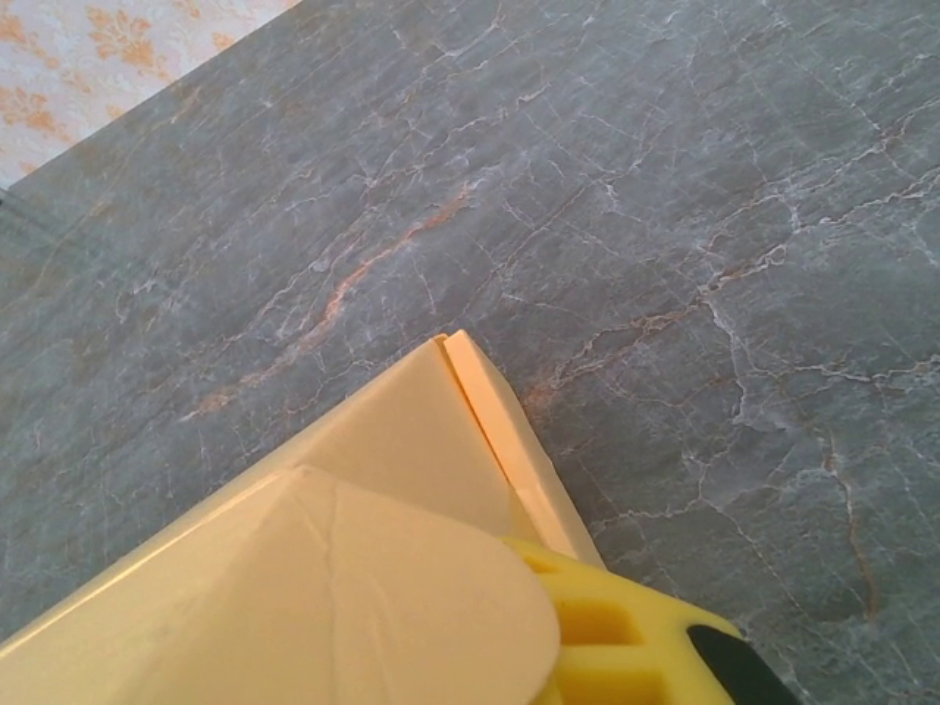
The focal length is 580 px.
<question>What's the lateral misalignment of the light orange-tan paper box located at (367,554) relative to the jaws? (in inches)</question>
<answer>left: 0.5 in</answer>
